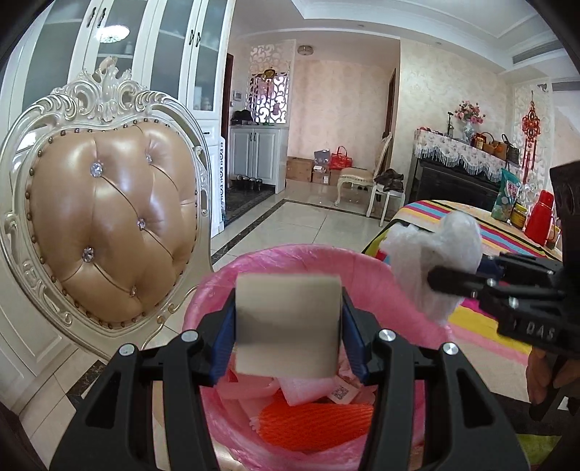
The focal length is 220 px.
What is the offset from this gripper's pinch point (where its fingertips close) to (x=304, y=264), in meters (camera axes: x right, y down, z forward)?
(0.019, -0.004, 0.129)

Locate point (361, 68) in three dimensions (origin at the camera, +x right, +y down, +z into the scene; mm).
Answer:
(1268, -2974, 2928)

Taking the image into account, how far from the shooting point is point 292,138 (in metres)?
3.961

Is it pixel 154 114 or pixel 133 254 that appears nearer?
pixel 133 254

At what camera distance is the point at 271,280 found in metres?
0.107

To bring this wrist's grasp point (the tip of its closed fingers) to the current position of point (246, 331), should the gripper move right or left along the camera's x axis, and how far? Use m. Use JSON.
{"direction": "left", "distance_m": 0.020}

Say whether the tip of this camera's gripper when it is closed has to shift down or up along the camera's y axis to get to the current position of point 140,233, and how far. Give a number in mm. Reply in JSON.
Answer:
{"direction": "up", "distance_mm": 43}

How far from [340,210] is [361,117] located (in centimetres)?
196.5

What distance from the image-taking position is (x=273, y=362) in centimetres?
9.7

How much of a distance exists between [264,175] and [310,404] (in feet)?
10.235

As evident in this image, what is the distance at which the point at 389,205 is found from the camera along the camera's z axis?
2.532 metres

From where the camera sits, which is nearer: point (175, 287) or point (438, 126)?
point (175, 287)

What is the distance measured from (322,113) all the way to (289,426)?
13.880 feet

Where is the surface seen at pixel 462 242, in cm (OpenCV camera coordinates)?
(11.5, 0.3, 11.6)

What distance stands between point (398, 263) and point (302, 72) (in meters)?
4.443

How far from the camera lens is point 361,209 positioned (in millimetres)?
2837

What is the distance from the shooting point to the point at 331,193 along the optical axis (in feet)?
11.170

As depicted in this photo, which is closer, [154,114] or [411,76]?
[154,114]

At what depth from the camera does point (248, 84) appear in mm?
2810

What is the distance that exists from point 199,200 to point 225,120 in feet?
9.162

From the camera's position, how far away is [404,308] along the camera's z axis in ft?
0.702

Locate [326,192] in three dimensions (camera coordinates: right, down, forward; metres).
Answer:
(0.596, -0.724, 3.437)

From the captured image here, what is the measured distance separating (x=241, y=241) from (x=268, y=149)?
1.633 metres

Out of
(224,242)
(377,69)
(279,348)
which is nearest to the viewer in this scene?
(279,348)

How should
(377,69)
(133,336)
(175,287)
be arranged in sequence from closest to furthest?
1. (133,336)
2. (175,287)
3. (377,69)

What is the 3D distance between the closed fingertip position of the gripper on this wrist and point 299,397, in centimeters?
14.0

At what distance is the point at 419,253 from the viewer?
0.133 metres
